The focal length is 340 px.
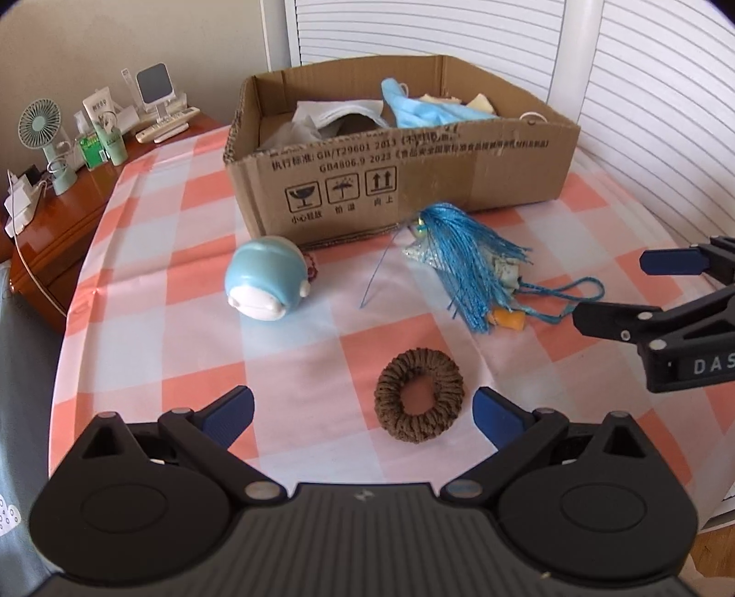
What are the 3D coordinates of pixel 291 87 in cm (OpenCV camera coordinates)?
(-8.7, -26.0, 33.9)

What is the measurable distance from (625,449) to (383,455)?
0.365 feet

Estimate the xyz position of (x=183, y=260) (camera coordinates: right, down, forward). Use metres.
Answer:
(-0.137, -0.036, 0.233)

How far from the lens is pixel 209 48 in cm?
63.4

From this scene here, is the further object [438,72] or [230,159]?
[438,72]

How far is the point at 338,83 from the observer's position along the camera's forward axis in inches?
13.73

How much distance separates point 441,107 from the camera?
0.771 ft

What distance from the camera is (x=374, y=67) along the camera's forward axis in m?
0.343

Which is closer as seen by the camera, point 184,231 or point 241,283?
point 241,283

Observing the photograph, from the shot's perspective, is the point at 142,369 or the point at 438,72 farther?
the point at 438,72

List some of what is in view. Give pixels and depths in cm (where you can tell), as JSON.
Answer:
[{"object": "round light-blue toy", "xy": [266, 284], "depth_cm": 17.0}, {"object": "cardboard box", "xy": [413, 183], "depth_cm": 21.0}, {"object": "brown hair scrunchie", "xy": [418, 395], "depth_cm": 16.8}, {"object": "small fan", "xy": [41, 126]}, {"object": "wooden nightstand", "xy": [59, 202]}, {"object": "cord", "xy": [468, 257]}]

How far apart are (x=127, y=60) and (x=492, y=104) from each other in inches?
32.57

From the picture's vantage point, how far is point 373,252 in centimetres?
22.9

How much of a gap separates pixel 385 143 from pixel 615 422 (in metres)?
0.176

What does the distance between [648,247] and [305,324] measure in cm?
29.9

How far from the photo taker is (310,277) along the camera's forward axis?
215 millimetres

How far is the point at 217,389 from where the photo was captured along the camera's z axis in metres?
0.174

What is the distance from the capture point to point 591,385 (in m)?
0.164
